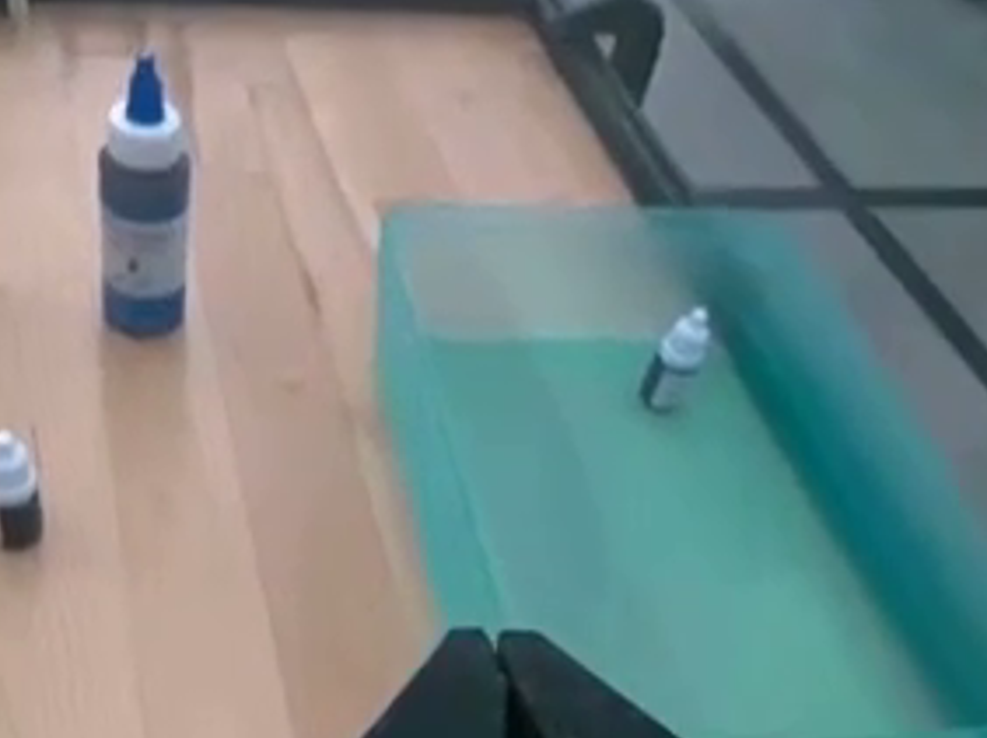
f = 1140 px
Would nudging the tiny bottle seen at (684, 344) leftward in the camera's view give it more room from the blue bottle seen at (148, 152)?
no
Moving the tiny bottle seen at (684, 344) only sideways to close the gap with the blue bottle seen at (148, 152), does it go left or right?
left
